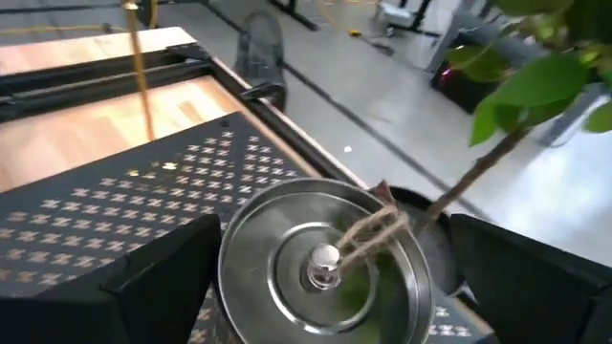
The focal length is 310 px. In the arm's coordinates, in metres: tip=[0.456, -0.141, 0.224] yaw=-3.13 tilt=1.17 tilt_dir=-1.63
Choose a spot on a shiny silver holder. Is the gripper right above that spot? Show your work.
Shiny silver holder: pixel (321, 262)
Spot straight below the gripper: (334, 245)
Error right in the image ≈ -0.005 m
Error up in the image ≈ -0.008 m
Image right, in the arm's axes = (cos(yaw), sin(yaw)) = (cos(-3.13), sin(-3.13)) = (-1.000, -0.012)
Image up, in the arm's axes = (-sin(yaw), cos(yaw)) = (0.012, -1.000)
Move = error right × image right + error up × image up = -0.005 × (-1.000, -0.012) + (-0.008) × (0.012, -1.000) = (0.005, 0.008) m
Target = tip + move = (0.456, -0.141) + (0.005, 0.008) = (0.461, -0.133) m
Length of the move = √(0.005² + 0.008²) = 0.009 m
Lined up (within 0.02 m)? 0.009 < 0.02, so yes
